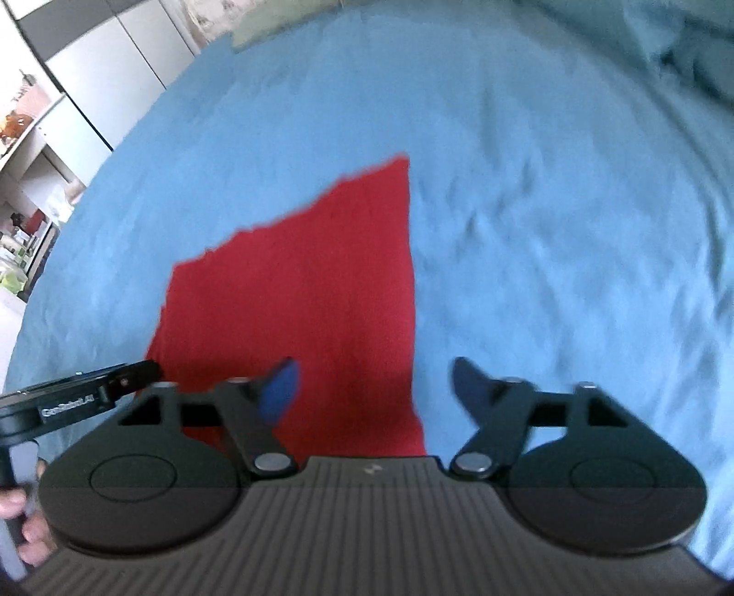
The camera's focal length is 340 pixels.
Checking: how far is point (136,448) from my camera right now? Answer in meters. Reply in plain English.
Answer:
Point (136,448) has a depth from the camera of 0.052 m.
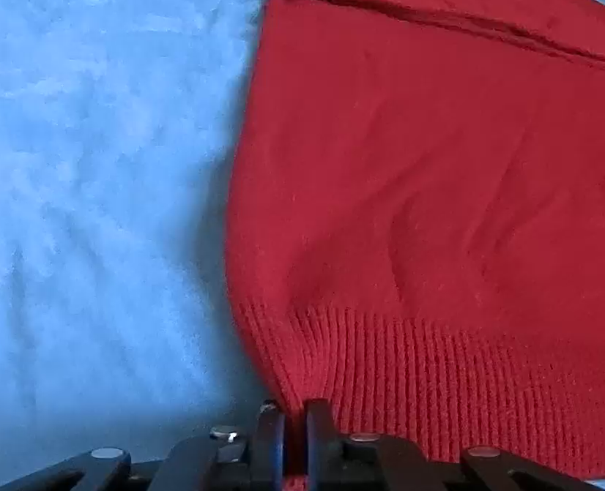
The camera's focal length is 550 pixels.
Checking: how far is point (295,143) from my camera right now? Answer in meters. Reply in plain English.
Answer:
Point (295,143) has a depth from the camera of 0.255 m.
